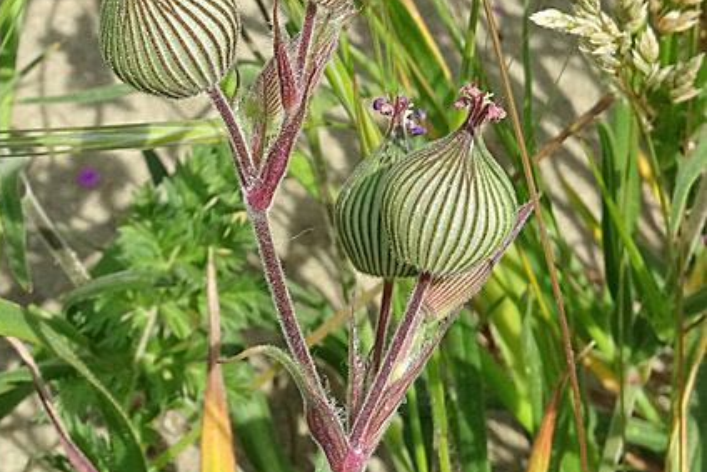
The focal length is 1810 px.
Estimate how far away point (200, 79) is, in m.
0.169
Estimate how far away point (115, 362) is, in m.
0.243
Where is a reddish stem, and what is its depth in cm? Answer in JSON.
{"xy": [389, 364], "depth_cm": 17.6}
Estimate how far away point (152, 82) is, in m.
0.169
